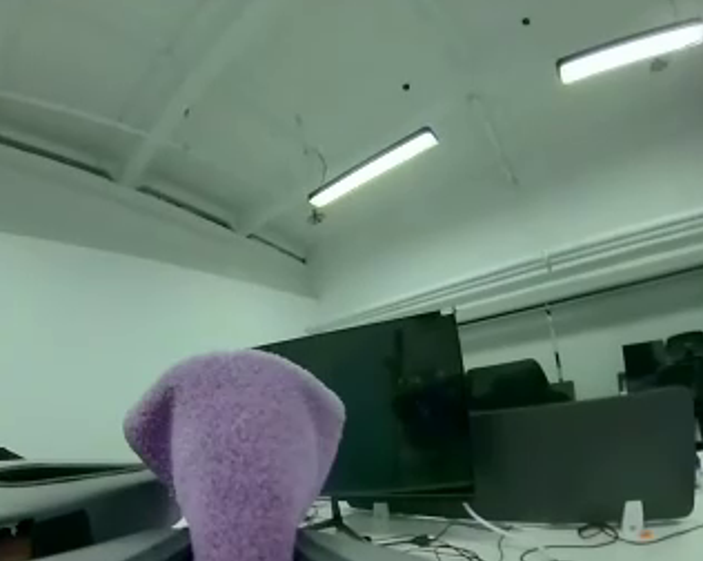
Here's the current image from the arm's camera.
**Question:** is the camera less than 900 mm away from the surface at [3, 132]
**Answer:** no

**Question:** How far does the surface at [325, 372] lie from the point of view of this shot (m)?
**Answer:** 0.692 m

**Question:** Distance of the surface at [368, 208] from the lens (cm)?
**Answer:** 419.6 cm

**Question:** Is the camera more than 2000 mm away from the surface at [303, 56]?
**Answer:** yes

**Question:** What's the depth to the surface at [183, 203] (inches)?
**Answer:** 133.1 in

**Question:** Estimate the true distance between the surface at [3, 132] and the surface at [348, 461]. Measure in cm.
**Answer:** 367.2 cm

